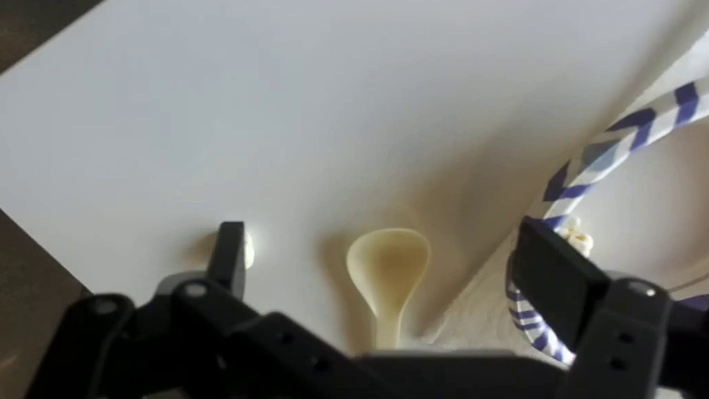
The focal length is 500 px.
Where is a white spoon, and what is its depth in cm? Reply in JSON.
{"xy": [388, 254], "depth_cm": 22.7}
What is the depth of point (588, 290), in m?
0.12
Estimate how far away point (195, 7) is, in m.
0.18
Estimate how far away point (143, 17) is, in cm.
18.0
